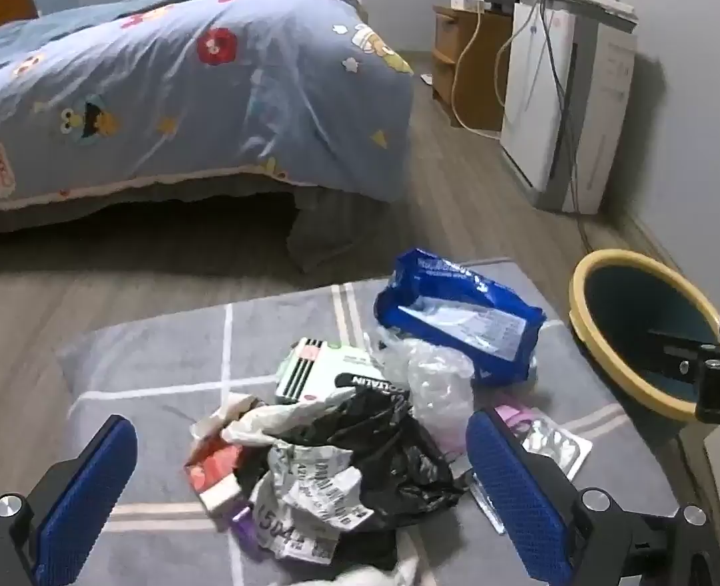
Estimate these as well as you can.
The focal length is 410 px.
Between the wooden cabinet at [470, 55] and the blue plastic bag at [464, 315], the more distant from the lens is the wooden cabinet.
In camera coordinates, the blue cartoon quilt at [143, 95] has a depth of 64.2 cm.
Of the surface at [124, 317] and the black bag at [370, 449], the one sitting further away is the surface at [124, 317].
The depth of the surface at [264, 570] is 23.5 cm.
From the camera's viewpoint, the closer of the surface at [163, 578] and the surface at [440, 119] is the surface at [163, 578].
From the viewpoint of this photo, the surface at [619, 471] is 29.0 cm away.
